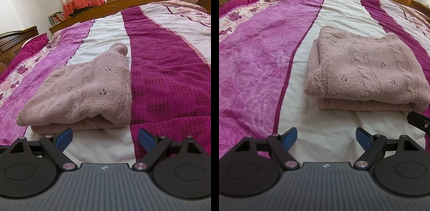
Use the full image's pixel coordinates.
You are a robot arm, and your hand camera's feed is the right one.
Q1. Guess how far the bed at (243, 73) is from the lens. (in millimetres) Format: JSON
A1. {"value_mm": 214}

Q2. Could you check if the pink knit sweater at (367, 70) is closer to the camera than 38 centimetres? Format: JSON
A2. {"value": true}

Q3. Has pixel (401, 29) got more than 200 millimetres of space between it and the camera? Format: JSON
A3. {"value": true}

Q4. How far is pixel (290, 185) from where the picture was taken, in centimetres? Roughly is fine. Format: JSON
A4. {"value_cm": 4}

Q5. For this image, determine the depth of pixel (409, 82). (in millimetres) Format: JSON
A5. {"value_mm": 150}

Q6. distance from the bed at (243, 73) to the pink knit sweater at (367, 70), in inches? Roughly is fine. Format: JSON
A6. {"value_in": 10}

